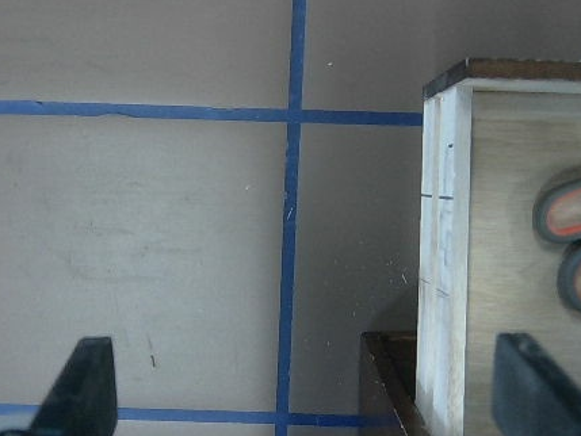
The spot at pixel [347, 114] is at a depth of 0.462 metres.
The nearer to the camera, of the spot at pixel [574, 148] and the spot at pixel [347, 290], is the spot at pixel [574, 148].
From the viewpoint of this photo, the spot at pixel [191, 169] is 0.464 metres away.
